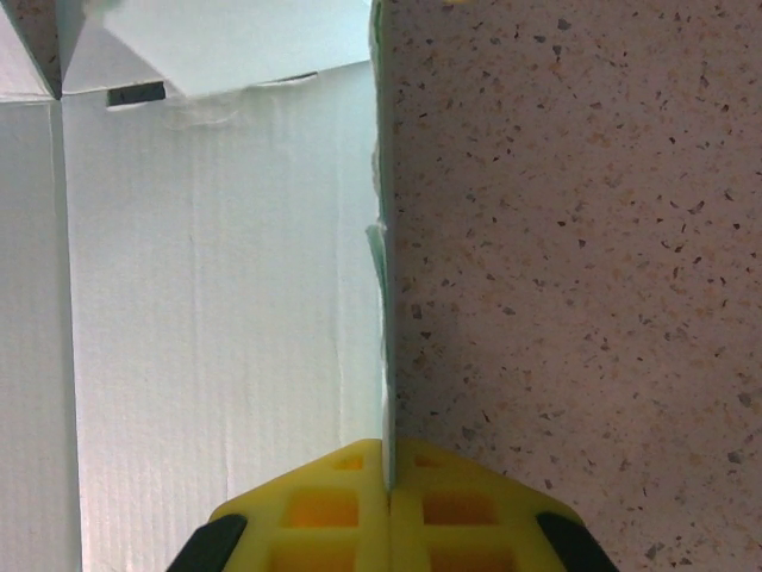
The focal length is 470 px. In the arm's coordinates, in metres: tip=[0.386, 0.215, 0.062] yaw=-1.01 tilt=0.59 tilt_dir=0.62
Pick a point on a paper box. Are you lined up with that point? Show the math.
Paper box: at (226, 231)
Going straight down, the gripper lands at: (395, 426)
Error right in the image ≈ -0.048 m
Error up in the image ≈ 0.059 m
Image right, in the arm's axes = (cos(yaw), sin(yaw)) = (cos(-1.01), sin(-1.01)) = (0.532, -0.847)
Image up, in the arm's axes = (-sin(yaw), cos(yaw)) = (0.847, 0.532)
Move = error right × image right + error up × image up = -0.048 × (0.532, -0.847) + 0.059 × (0.847, 0.532) = (0.024, 0.072) m
Target = tip + move = (0.386, 0.215) + (0.024, 0.072) = (0.410, 0.287) m
Length of the move = √(0.024² + 0.072²) = 0.076 m
Lined up (within 0.02 m)? 0.076 ≥ 0.02, so no
